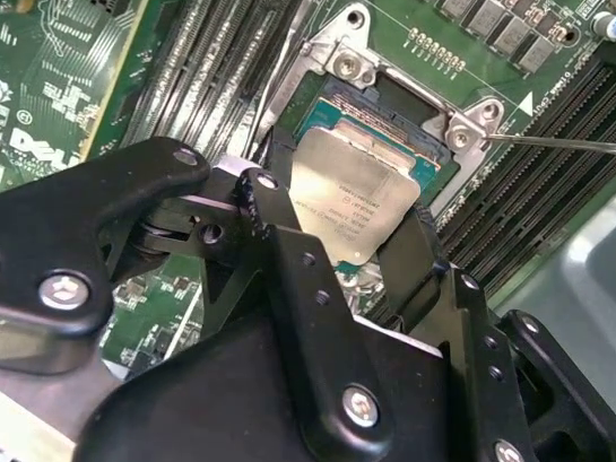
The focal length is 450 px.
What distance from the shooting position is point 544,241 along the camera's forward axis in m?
0.179

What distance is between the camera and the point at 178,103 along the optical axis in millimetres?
153

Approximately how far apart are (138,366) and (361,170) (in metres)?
0.155

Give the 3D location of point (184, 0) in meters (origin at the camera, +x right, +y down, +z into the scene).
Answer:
(-0.038, -0.072, 0.136)

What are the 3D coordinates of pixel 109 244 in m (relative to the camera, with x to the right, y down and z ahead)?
(-0.037, 0.003, 0.085)

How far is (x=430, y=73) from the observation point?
148 millimetres

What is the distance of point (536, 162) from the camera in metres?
0.161

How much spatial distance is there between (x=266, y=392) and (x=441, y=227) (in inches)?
4.99

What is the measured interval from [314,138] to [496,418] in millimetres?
92

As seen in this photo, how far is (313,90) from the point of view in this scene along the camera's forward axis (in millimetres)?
151

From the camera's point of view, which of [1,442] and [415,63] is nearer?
[1,442]

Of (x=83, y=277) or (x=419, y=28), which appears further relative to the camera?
(x=419, y=28)

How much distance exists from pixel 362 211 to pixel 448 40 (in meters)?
0.063

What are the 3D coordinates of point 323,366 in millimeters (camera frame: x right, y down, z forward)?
(2, 20, 67)

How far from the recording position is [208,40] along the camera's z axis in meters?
0.142

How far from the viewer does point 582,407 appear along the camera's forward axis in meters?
0.096

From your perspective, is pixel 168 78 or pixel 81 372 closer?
pixel 81 372

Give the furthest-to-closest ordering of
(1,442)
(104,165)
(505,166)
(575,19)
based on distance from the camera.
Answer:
(505,166), (575,19), (104,165), (1,442)

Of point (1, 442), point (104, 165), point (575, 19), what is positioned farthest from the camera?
point (575, 19)

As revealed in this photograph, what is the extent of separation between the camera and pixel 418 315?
124 millimetres

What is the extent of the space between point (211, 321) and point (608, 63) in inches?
5.60

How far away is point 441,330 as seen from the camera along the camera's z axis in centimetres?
10.7
